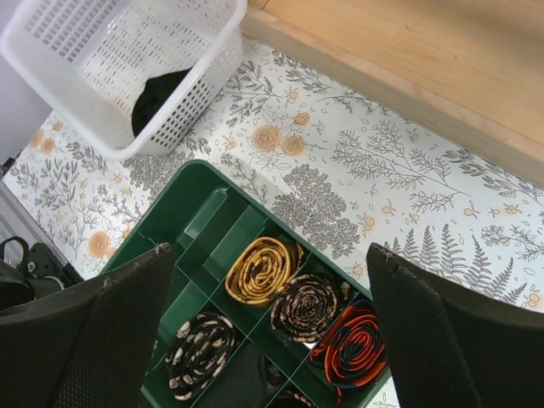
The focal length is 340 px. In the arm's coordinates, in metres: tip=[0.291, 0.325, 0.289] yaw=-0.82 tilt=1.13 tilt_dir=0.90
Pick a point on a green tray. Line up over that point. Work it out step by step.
Green tray: at (201, 214)
Where the gripper would land: (332, 272)
Gap right in the image ~ -0.183 m
Gap up in the image ~ 0.081 m
Image right, in the arm's axes = (cos(yaw), sin(yaw)) = (cos(-0.82), sin(-0.82)) = (0.682, -0.731)
Image up, in the arm's axes = (-sin(yaw), cos(yaw)) = (0.731, 0.682)
Move = gap right * image right + gap up * image up = -0.183 * (0.682, -0.731) + 0.081 * (0.731, 0.682) = (-0.066, 0.189) m
Goal = tip + move = (0.291, 0.325) + (-0.066, 0.189) = (0.225, 0.514) m
Length of the move = sqrt((-0.066)**2 + 0.189**2) = 0.200 m
Already lined up (within 0.02 m)? 0.200 >= 0.02, so no
